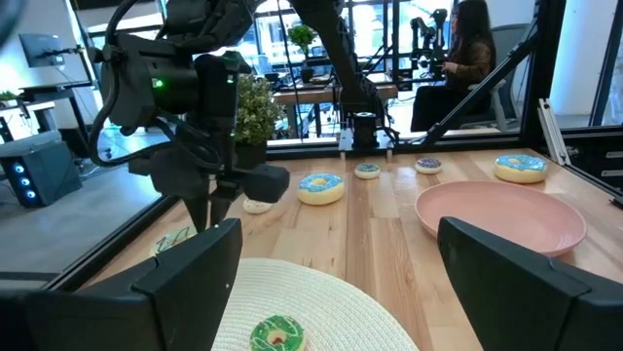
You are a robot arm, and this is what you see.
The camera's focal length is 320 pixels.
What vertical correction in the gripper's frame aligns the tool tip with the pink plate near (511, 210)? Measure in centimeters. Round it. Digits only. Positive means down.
14
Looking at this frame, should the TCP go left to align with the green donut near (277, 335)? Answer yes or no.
Yes
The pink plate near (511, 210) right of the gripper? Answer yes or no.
Yes
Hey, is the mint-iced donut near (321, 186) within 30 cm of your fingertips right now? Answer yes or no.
No
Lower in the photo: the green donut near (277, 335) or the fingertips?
The green donut near (277, 335)
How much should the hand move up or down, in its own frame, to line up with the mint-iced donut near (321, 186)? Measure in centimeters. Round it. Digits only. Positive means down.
14
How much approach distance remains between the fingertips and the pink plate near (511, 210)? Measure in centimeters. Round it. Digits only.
30
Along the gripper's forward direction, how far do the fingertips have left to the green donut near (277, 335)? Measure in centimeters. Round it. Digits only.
11
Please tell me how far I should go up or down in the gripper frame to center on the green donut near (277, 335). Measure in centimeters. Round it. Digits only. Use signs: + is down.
17
